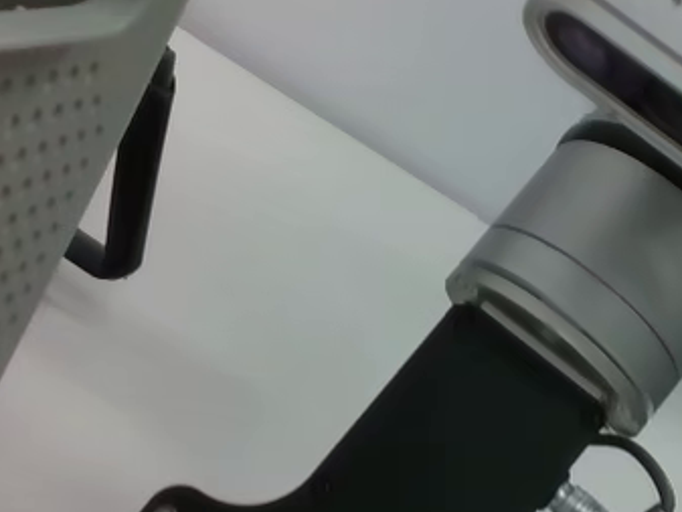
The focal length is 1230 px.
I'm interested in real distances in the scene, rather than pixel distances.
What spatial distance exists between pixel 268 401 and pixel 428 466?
0.250 m

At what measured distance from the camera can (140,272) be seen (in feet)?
1.791

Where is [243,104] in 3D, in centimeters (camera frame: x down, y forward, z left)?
(-10.2, 85.4, 6.5)

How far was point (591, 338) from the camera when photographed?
252 millimetres

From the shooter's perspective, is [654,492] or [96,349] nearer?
[96,349]

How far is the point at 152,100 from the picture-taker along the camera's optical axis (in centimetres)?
44.8

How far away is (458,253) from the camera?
80.1 centimetres

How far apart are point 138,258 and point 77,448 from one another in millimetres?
100

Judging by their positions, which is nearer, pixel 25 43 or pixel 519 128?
pixel 25 43

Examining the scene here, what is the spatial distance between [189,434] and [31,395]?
5.8 centimetres

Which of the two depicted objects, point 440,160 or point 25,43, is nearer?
point 25,43

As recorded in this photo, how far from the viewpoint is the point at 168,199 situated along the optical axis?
0.639m

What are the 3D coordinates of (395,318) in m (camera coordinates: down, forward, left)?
(0.033, 0.647, -0.029)

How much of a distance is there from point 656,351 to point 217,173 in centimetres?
47.8

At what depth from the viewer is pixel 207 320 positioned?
53.7 cm

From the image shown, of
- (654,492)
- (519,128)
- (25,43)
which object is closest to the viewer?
(25,43)

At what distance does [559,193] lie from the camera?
10.39 inches

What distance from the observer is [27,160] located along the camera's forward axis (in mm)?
295

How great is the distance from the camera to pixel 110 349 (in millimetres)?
475

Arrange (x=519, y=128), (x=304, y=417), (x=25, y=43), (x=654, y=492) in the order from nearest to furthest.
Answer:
(x=25, y=43) → (x=304, y=417) → (x=654, y=492) → (x=519, y=128)

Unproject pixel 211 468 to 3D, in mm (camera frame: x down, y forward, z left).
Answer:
(75, 436, 46)

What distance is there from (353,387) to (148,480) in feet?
0.509

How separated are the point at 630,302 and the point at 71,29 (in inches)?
5.04
